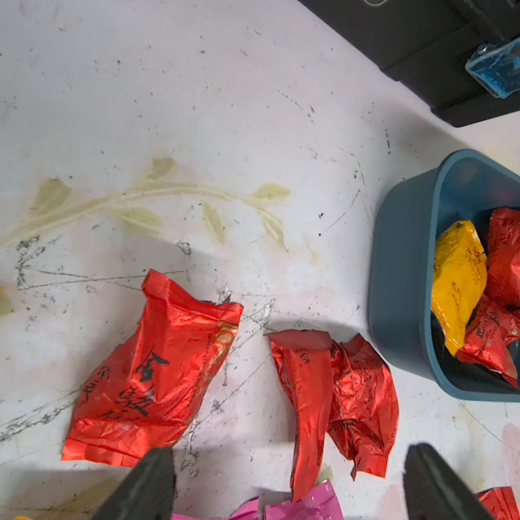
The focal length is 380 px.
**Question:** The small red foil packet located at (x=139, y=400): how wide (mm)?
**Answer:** 50

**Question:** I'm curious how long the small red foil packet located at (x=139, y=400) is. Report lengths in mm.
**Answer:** 89

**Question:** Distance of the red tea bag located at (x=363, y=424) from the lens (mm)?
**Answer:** 253

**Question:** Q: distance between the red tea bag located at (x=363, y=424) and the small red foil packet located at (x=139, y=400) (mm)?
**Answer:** 147

